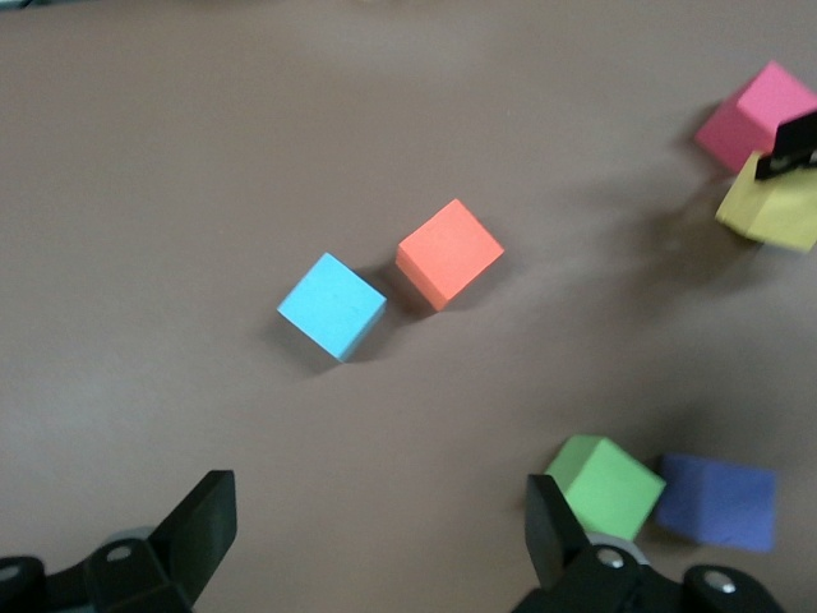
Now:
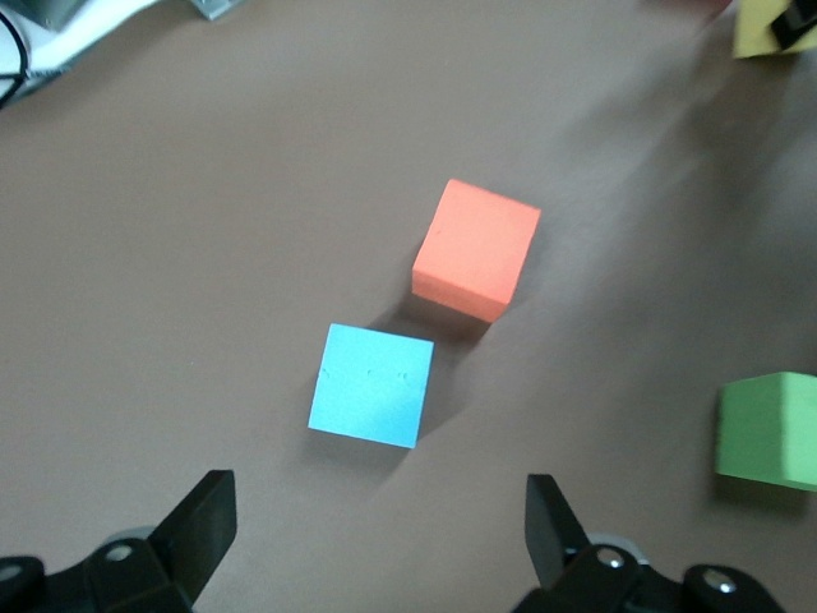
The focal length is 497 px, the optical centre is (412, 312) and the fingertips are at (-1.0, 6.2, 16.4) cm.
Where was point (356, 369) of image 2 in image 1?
[327, 290]
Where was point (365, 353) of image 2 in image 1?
[338, 282]
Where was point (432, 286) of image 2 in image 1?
[407, 264]
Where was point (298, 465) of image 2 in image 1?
[257, 336]
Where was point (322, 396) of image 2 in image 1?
[295, 295]
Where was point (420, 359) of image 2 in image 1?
[371, 304]
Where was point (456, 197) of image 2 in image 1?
[453, 212]
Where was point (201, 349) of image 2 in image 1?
[231, 226]
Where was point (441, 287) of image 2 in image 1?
[412, 268]
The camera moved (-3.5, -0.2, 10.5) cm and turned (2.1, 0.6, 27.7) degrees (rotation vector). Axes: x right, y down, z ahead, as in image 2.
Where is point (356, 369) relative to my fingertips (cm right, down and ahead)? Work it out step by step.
Same point in image 1: (327, 290)
Lens distortion: small
With the camera's turn undone = (327, 290) rotated by (-2.1, -0.6, -27.7) degrees = (326, 351)
Disparity in x = 326 − 356 = -30 px
Pixels from centre = 326 − 412 = -86 px
Depth = (focal length × move right − pixels from centre × move ahead) / disparity = (497 × (-3.5) − (-86) × 10.5) / (-30) = (-1739.5 − (-903)) / (-30) = -836.5 / (-30) = 27.9 cm
Right of the camera = (x − centre x) × depth / focal length = (356 − 412) × 27.9 / 497 = -3.1 cm
Down from the camera = (y − centre y) × depth / focal length = (369 − 312) × 27.9 / 497 = 3.2 cm
From the fingertips = (right, down, depth) − fingertips = (-3.1, 3.2, 27.9) − (-1.0, 6.2, 16.4) = (-2.1, -3.0, 11.5) cm
Would the fingertips close on that exact spot? no
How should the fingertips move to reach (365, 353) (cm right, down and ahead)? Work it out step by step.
Same point in image 1: (338, 282)
Lens distortion: small
With the camera's turn undone = (338, 282) rotated by (-2.1, -0.6, -27.7) degrees = (332, 339)
Disparity in x = 332 − 365 = -33 px
Pixels from centre = 332 − 412 = -80 px
Depth = (focal length × move right − pixels from centre × move ahead) / disparity = (497 × (-3.5) − (-80) × 10.5) / (-33) = (-1739.5 − (-840)) / (-33) = -899.5 / (-33) = 27.3 cm
Right of the camera = (x − centre x) × depth / focal length = (365 − 412) × 27.3 / 497 = -2.6 cm
Down from the camera = (y − centre y) × depth / focal length = (353 − 312) × 27.3 / 497 = 2.3 cm
From the fingertips = (right, down, depth) − fingertips = (-2.6, 2.3, 27.3) − (-1.0, 6.2, 16.4) = (-1.6, -3.9, 10.9) cm
Would the fingertips close on that exact spot? no
